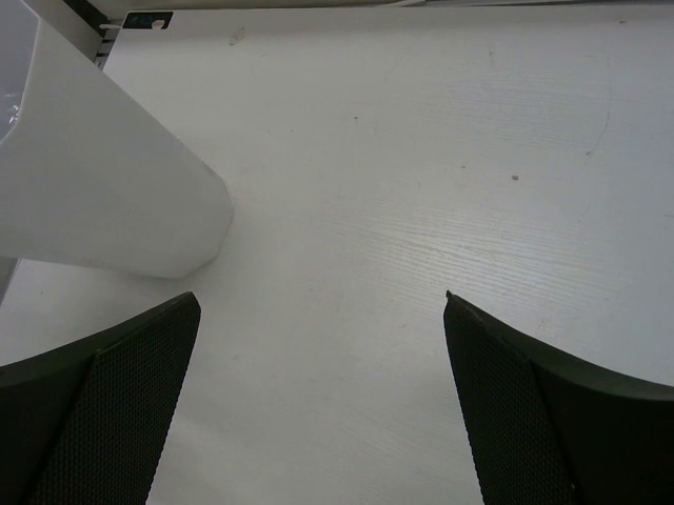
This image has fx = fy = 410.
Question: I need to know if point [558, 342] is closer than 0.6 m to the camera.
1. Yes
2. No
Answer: 1. Yes

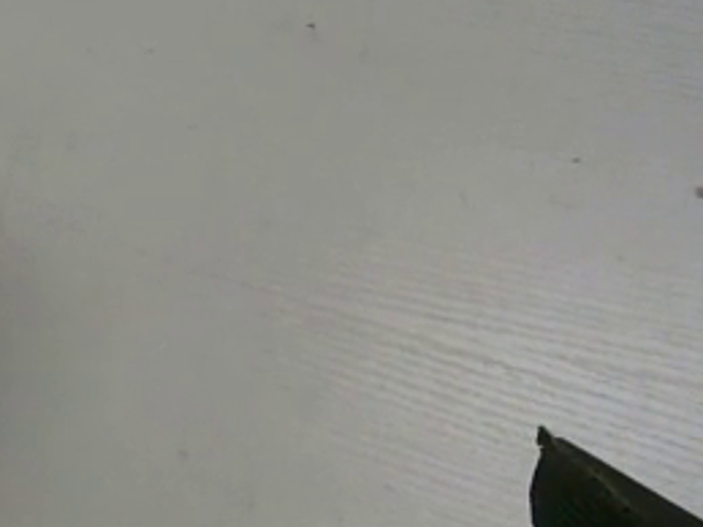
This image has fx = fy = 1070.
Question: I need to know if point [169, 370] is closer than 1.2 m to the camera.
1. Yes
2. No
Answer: 1. Yes

